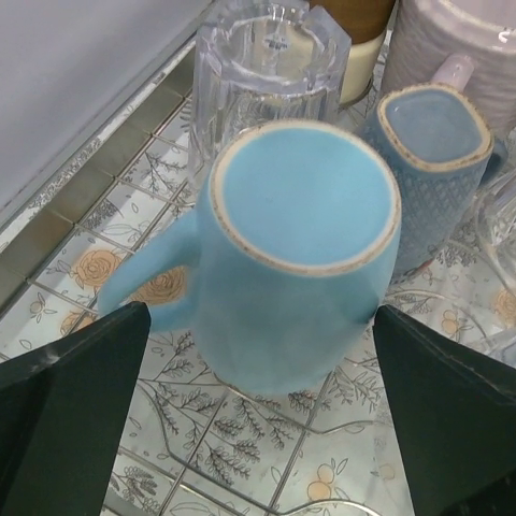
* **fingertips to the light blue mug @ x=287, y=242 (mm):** 44
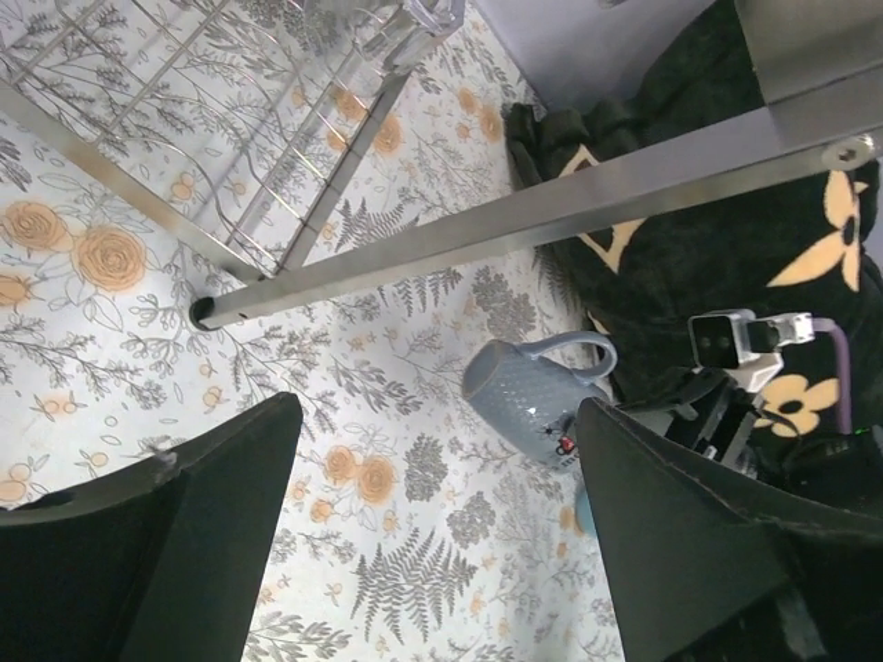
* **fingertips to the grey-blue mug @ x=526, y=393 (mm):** 197
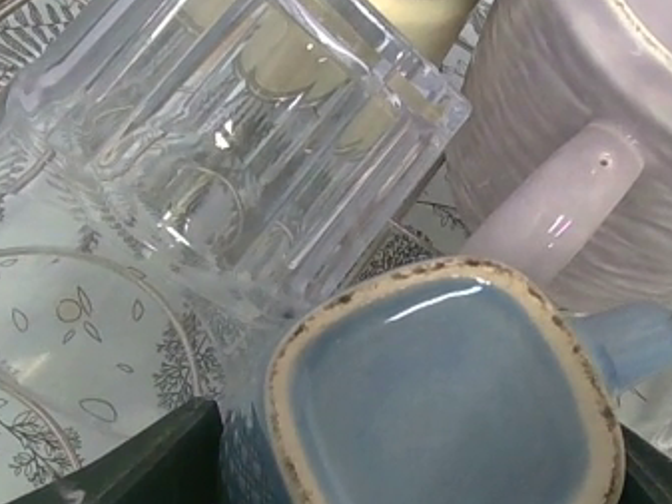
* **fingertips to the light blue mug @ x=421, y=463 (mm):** 51
